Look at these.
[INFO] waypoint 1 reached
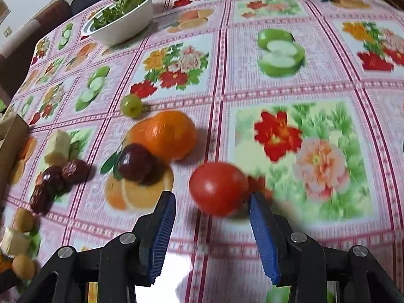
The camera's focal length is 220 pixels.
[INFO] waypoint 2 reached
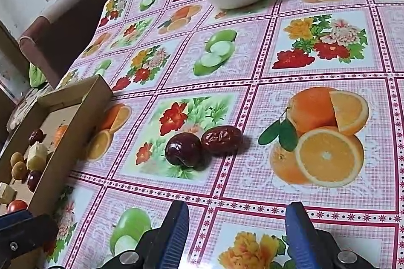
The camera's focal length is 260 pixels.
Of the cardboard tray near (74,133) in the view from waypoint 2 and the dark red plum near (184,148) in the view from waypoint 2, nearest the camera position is the dark red plum.
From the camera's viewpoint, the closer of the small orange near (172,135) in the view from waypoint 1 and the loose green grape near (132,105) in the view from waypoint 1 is the small orange.
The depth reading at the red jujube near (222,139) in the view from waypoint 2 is 8 inches.
